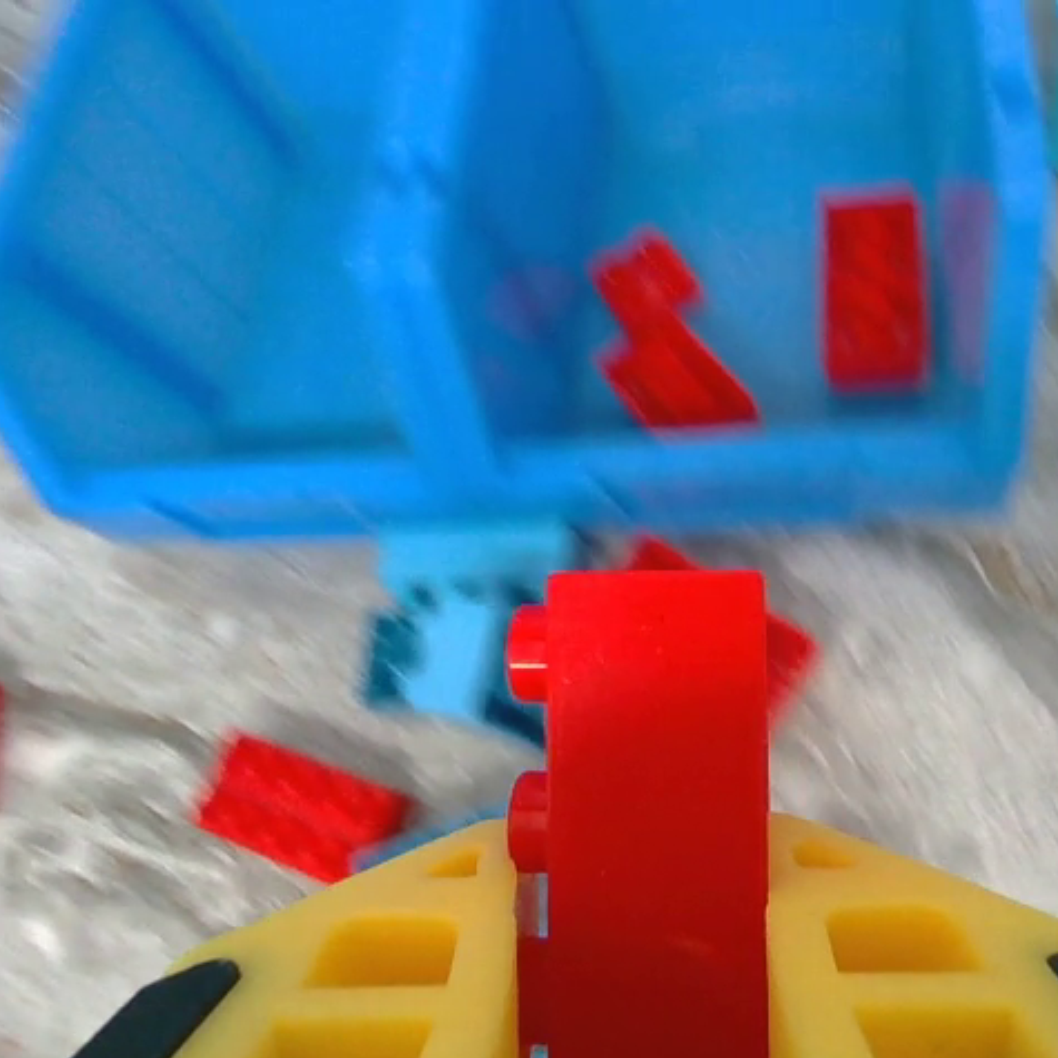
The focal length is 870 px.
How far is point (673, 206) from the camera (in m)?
0.34
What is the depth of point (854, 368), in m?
0.28
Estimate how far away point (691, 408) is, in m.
0.28
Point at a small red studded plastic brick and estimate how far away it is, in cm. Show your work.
Position in the image: (644, 279)
Edge pixels: (608, 304), (683, 259)
Size in pixels = √((683 - 608)² + (304 - 259)²) = 87 px
True size ≈ 3.2 cm
Distance from the camera = focal length × true size / size in pixels = 870 × 3.2 / 87 = 32.0 cm
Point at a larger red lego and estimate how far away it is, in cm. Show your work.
Position in the image: (644, 823)
Edge pixels: (511, 820), (765, 820)
Size in pixels = 765 - 511 = 254 px
True size ≈ 2.2 cm
Distance from the camera = focal length × true size / size in pixels = 870 × 2.2 / 254 = 7.5 cm
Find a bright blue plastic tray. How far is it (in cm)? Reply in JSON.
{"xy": [268, 295], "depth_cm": 37.5}
